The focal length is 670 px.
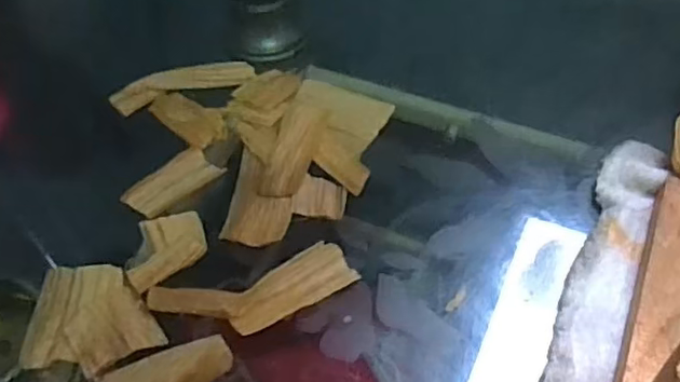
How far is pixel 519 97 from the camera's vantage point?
0.632 metres

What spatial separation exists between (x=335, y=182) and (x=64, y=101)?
38.2 cm

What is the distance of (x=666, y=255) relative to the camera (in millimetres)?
357

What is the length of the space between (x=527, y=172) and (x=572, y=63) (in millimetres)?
214

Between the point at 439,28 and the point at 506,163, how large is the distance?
0.236 m

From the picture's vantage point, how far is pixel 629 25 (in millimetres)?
534

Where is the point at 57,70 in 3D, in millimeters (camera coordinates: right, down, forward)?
(-273, -116, 644)

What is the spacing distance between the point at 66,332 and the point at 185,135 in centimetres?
14.7

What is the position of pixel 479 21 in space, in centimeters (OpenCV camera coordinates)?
(12.6, -15.3, 60.1)

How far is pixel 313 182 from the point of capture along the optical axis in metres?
0.414

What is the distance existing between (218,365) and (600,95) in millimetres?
419

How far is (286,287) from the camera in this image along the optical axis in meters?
0.369

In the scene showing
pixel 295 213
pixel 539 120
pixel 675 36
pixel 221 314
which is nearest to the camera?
pixel 221 314

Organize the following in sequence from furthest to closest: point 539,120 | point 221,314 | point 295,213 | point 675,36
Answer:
point 539,120
point 675,36
point 295,213
point 221,314

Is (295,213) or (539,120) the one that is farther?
(539,120)

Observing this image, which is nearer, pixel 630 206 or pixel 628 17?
pixel 630 206

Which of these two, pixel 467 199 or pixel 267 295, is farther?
pixel 467 199

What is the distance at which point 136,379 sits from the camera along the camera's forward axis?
0.348m

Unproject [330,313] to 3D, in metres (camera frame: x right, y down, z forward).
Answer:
(-0.005, 0.067, 0.367)

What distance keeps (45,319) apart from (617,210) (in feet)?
1.087

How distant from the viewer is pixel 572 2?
54.6 centimetres

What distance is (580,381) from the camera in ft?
1.100

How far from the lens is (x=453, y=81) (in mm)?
645
